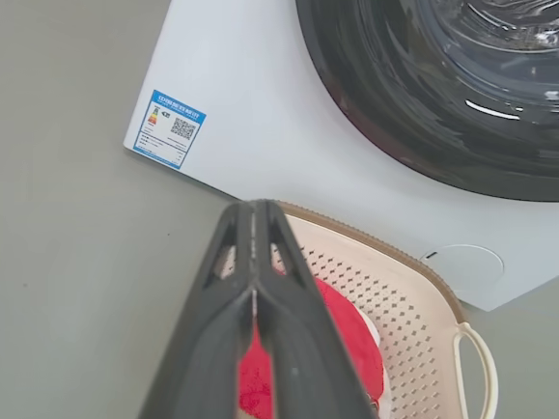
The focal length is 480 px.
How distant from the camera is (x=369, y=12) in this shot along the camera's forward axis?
1.316 feet

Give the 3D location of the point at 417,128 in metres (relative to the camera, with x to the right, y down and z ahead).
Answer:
(0.137, -0.081, 0.471)

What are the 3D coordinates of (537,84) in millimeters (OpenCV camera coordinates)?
(245, -119, 447)

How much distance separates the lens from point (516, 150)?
0.469m

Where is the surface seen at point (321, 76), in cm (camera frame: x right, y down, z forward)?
(4.0, -12.9, 44.9)

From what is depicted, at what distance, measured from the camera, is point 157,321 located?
0.516 metres

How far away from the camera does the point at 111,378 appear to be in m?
0.467

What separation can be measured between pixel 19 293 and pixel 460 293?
1.892ft

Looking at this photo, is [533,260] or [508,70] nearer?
[508,70]

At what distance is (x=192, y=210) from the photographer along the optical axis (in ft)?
2.003

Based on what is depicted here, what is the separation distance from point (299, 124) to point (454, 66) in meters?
0.172

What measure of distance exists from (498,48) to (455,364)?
32.3 cm

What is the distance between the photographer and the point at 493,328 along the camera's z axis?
74.6 cm

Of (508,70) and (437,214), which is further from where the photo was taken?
(437,214)

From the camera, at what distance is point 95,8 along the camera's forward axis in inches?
28.99

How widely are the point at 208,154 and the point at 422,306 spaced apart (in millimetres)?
310

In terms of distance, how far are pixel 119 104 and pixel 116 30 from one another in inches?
6.54

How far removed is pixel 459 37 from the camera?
0.430 meters

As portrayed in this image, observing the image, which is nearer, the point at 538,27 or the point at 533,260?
the point at 538,27

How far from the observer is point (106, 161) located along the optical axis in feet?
1.953

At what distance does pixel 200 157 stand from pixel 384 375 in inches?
13.44
